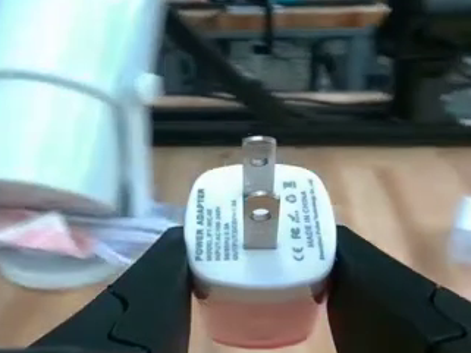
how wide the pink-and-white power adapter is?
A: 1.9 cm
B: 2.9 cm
B
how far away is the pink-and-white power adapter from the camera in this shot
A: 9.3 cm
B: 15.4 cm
A
